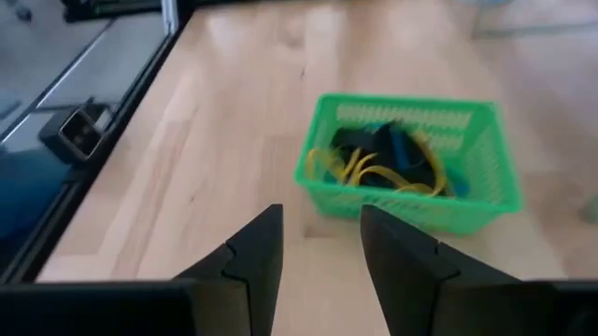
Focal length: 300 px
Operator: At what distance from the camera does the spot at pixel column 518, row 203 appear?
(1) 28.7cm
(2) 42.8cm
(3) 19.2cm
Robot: 3
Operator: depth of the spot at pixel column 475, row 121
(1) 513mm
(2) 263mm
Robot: 2
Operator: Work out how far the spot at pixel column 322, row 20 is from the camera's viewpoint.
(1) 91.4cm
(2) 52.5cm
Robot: 2
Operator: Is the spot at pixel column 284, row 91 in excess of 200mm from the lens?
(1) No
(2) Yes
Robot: 2
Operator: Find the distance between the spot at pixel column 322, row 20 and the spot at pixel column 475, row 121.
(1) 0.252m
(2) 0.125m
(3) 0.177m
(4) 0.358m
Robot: 4
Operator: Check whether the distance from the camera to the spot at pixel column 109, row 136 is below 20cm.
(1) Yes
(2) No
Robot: 2
